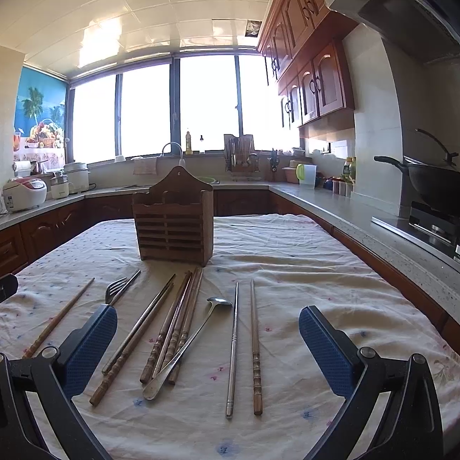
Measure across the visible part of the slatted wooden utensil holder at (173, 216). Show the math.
Real size: about 18.9 cm
Edge pixels: (172, 260), (173, 168)
Size in pixels = sqrt((173 - 172)^2 + (260 - 168)^2) = 92 px
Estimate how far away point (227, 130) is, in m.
1.990
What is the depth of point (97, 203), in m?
1.549
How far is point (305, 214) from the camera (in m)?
0.789
